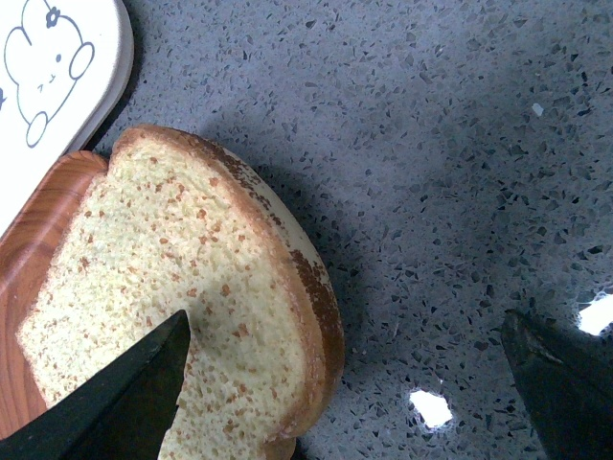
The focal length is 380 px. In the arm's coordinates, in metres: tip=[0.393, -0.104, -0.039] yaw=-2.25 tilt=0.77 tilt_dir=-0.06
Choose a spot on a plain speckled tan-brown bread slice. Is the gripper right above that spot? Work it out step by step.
Plain speckled tan-brown bread slice: at (182, 229)
Where the gripper would land: (336, 319)
Gap right in the image ≈ -0.038 m
Gap up in the image ≈ 0.023 m
Image right, in the arm's axes = (cos(yaw), sin(yaw)) = (cos(-2.25), sin(-2.25)) = (-0.628, -0.778)
Image up, in the arm's axes = (-sin(yaw), cos(yaw)) = (0.778, -0.628)
Move = gap right × image right + gap up × image up = -0.038 × (-0.628, -0.778) + 0.023 × (0.778, -0.628) = (0.042, 0.015) m
New position = tip + move = (0.393, -0.104) + (0.042, 0.015) = (0.435, -0.089) m
Distance to move = √(0.042² + 0.015²) = 0.045 m
Lined up (within 0.02 m)? 0.045 ≥ 0.02, so no
